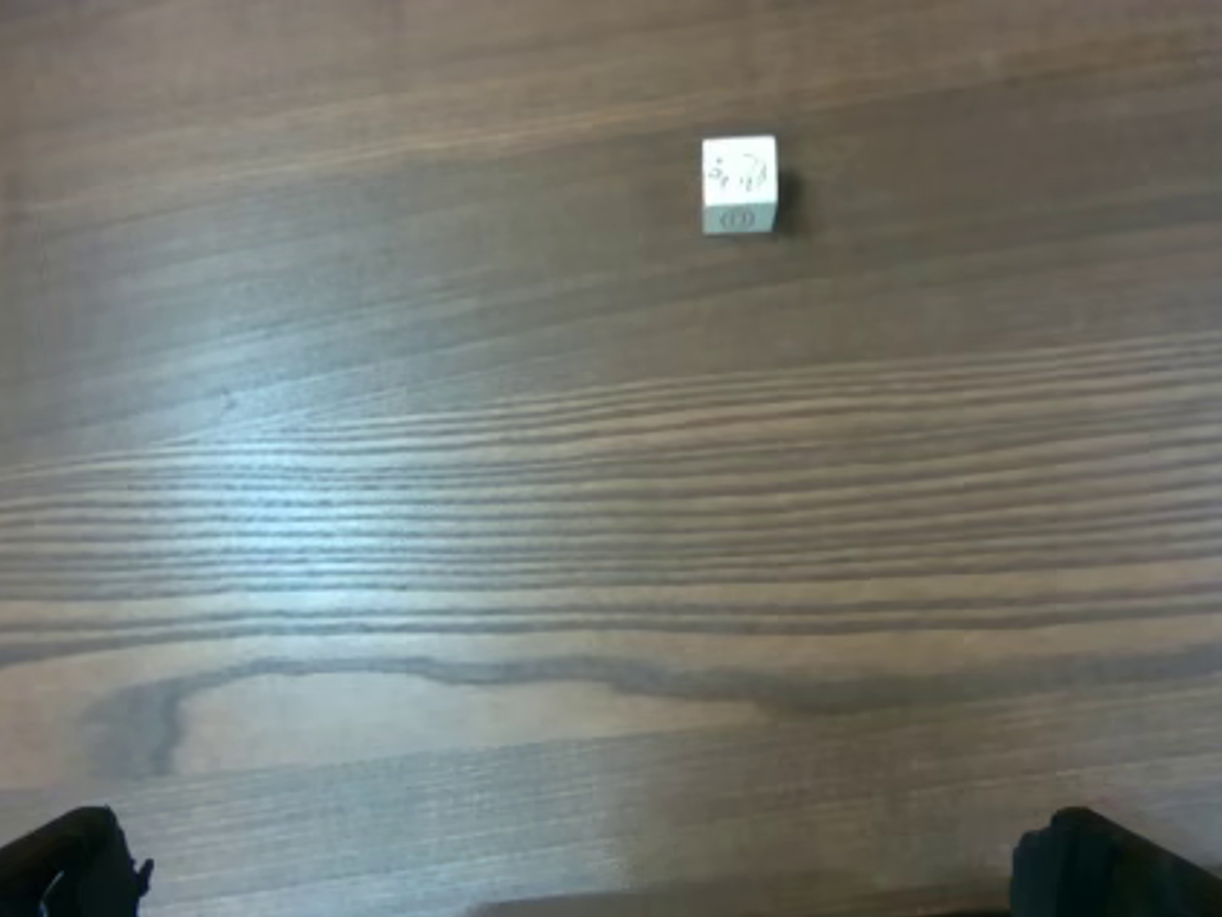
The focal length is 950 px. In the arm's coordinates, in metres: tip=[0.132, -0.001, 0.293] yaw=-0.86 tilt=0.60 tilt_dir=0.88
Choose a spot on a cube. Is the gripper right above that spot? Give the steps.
Cube: pixel (738, 158)
Spot straight below the gripper: (675, 703)
Gap right in the image: about 0.028 m
Gap up in the image: about 0.223 m
Image right, in the arm's axes = (cos(yaw), sin(yaw)) = (cos(-0.86), sin(-0.86)) = (0.652, -0.758)
Image up, in the arm's axes = (-sin(yaw), cos(yaw)) = (0.758, 0.652)
Move = gap right * image right + gap up * image up = 0.028 * (0.652, -0.758) + 0.223 * (0.758, 0.652) = (0.187, 0.124) m
New position = tip + move = (0.132, -0.001) + (0.187, 0.124) = (0.319, 0.123) m
Distance to move = sqrt(0.187^2 + 0.124^2) = 0.224 m
Lined up (within 0.02 m)? 0.224 >= 0.02, so no
